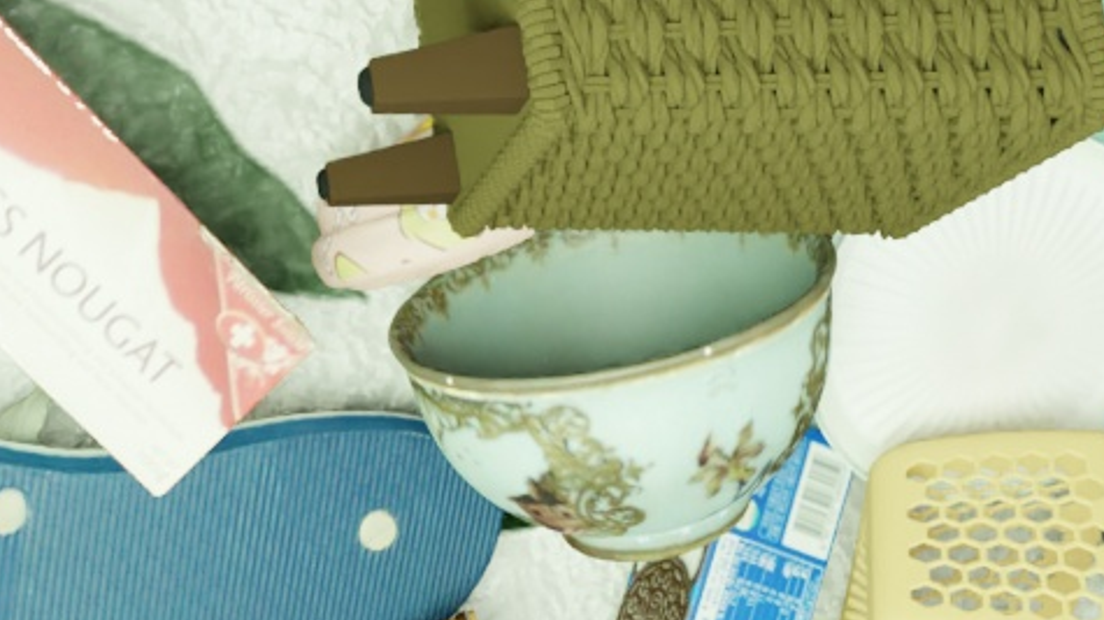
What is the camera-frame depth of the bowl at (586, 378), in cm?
76.7
